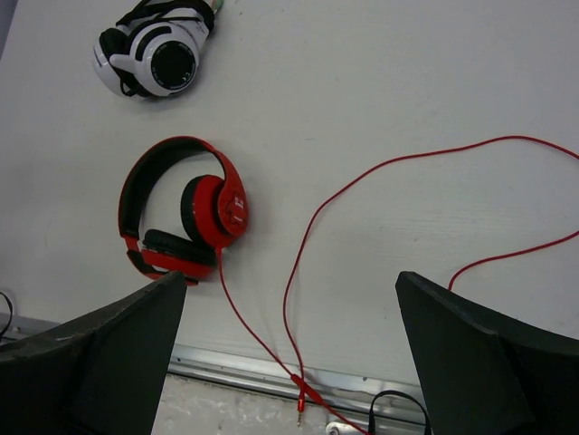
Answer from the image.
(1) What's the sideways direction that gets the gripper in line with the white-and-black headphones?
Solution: Left.
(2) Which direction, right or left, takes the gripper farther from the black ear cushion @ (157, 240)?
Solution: Right.
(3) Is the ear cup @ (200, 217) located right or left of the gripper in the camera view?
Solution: Left.
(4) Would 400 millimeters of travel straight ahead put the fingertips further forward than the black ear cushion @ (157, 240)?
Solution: Yes.
